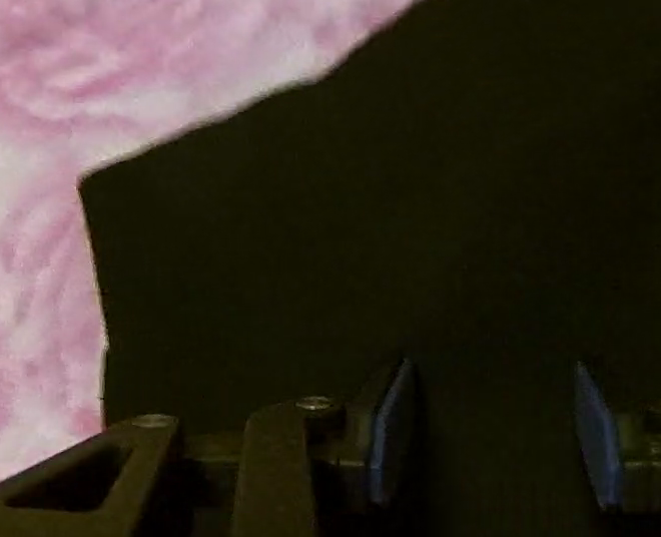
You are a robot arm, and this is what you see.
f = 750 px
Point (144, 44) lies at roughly 24.5 centimeters from the camera.
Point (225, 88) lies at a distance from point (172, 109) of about 2.0 centimeters.
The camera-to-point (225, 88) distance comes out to 22.1 centimeters.
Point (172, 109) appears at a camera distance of 22.9 centimeters.
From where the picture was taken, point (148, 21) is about 24.8 centimeters away.
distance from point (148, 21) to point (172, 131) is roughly 5.2 centimeters
